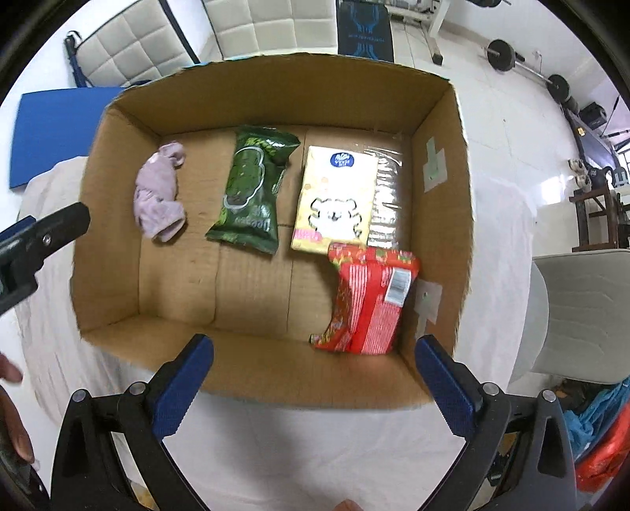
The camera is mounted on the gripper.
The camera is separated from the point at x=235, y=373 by 16 centimeters.
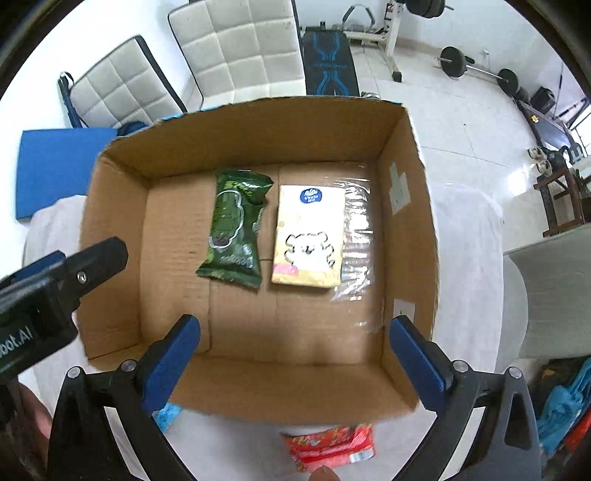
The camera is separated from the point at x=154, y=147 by 20 centimeters.
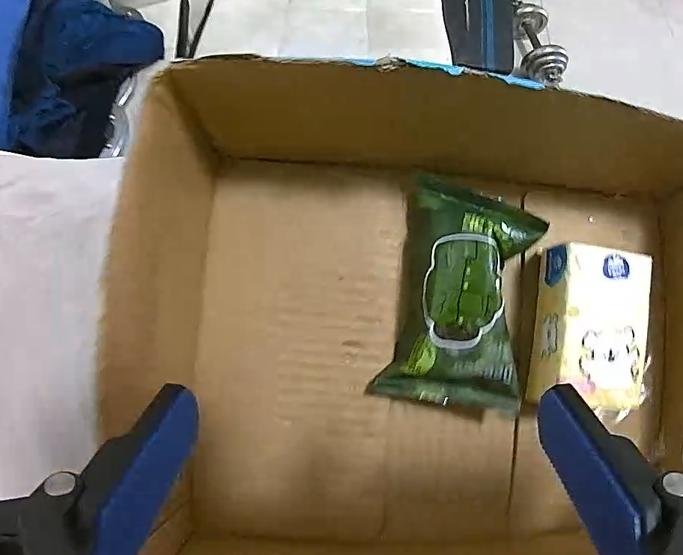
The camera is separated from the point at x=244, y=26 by 66 centimeters.
